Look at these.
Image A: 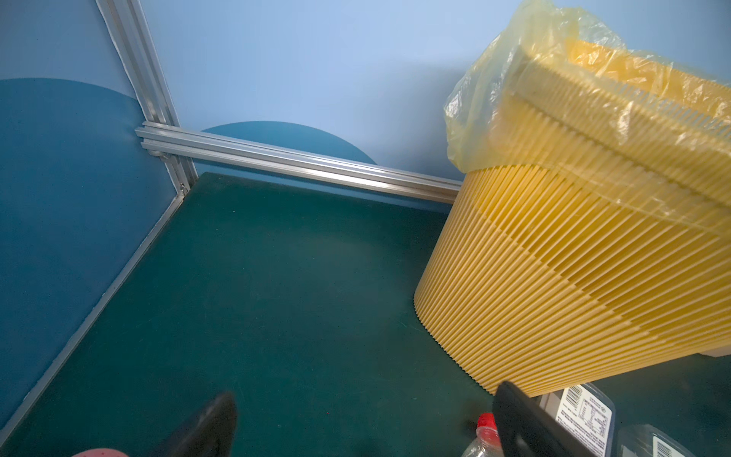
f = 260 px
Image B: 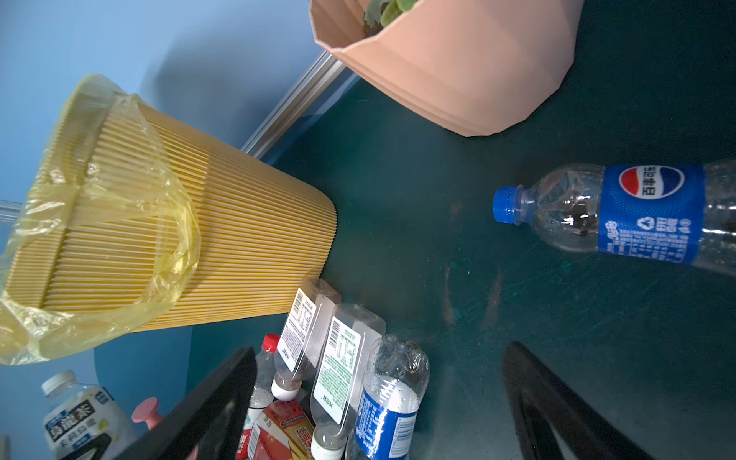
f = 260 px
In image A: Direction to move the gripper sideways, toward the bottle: right.
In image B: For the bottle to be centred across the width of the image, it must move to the left.
